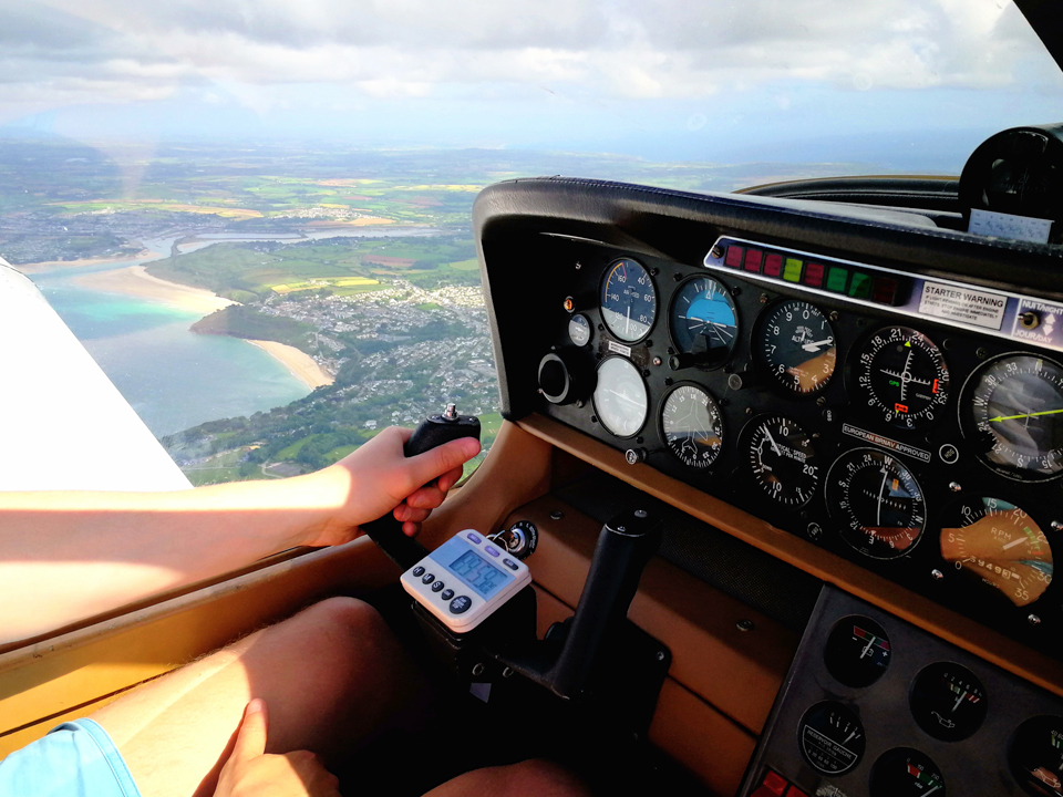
Teleop here, how wide is the white digital timer seen at [465, 580] so I can set the jaws?
Options: 3.2 centimeters | 13.9 centimeters | 6.6 centimeters
6.6 centimeters
How far back from the lens is the round instrument dial seen at [876, 503]?
Options: 63.6 centimeters | 676.8 centimeters | 307.8 centimeters | 139.9 centimeters
63.6 centimeters
I'm about to grab the round instrument dial seen at [876, 503]. How wide is it?
Options: 8.1 centimeters | 4.3 centimeters
8.1 centimeters
What's the depth of the white digital timer seen at [465, 580] in this frame?
Options: 63.8 centimeters | 225.3 centimeters | 423.3 centimeters | 119.9 centimeters
63.8 centimeters
